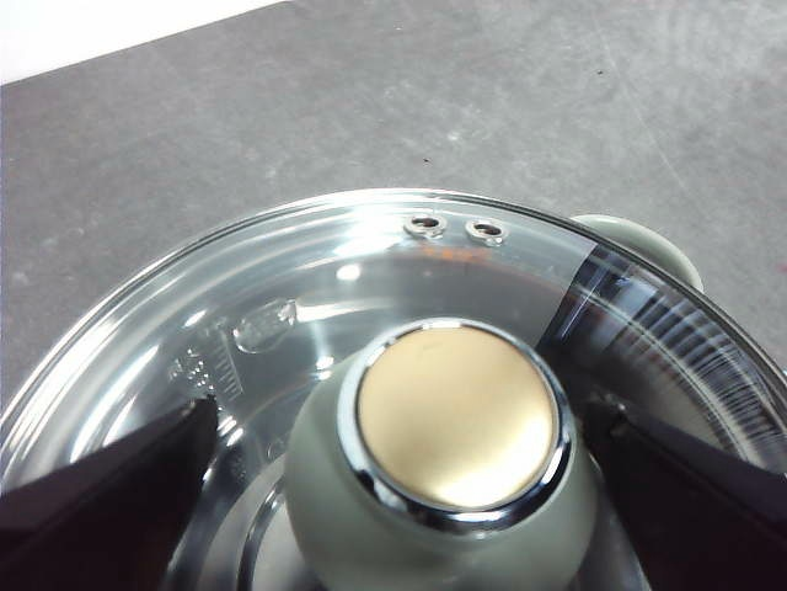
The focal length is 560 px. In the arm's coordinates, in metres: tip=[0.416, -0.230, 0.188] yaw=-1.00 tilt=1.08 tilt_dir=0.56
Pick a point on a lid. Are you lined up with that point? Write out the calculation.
Lid: at (308, 282)
Spot straight below the gripper: (402, 409)
Gap right in the image ≈ -0.034 m
Gap up in the image ≈ 0.068 m
Image right, in the arm's axes = (cos(yaw), sin(yaw)) = (cos(-1.00), sin(-1.00)) = (0.540, -0.841)
Image up, in the arm's axes = (-sin(yaw), cos(yaw)) = (0.841, 0.540)
Move = gap right × image right + gap up × image up = -0.034 × (0.540, -0.841) + 0.068 × (0.841, 0.540) = (0.039, 0.065) m
New position = tip + move = (0.416, -0.230) + (0.039, 0.065) = (0.455, -0.165) m
Length of the move = √(0.039² + 0.065²) = 0.076 m
Lined up (within 0.02 m)? 0.076 ≥ 0.02, so no
